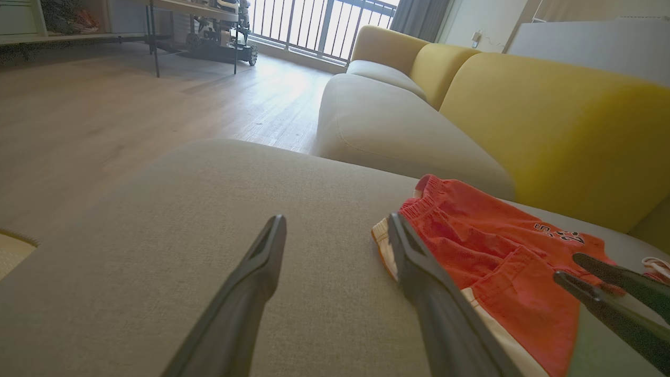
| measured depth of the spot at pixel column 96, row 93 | 122.7 cm |
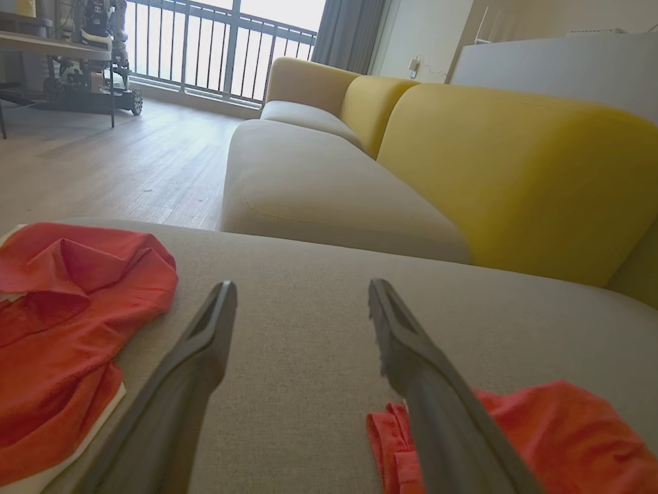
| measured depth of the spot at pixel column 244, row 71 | 302.6 cm |
